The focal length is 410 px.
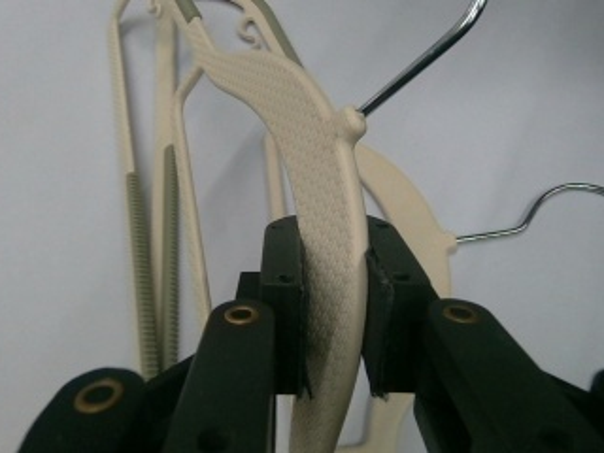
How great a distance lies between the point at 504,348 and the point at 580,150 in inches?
6.41

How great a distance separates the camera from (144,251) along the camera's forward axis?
0.18 m

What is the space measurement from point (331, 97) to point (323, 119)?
13.3 cm

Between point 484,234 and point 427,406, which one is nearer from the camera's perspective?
point 427,406

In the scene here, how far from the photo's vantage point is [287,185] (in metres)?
0.19

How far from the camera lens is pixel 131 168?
208 mm

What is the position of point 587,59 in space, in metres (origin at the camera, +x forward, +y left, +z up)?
(0.209, -0.142, 0.083)

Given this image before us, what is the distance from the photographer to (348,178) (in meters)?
0.09

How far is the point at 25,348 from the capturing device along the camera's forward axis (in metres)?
0.17

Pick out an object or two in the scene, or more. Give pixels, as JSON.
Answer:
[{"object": "top cream hanger", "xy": [327, 234]}]

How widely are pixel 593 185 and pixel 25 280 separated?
0.26m

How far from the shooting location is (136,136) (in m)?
0.22

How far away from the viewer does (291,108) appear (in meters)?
0.10

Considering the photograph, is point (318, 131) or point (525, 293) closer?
point (318, 131)

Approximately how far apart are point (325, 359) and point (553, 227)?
0.436 ft

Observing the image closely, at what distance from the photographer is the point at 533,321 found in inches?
6.22

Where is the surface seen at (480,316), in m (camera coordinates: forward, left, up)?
(0.072, -0.031, -0.016)

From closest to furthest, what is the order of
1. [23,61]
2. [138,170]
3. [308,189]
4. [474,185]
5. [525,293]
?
1. [308,189]
2. [525,293]
3. [474,185]
4. [138,170]
5. [23,61]
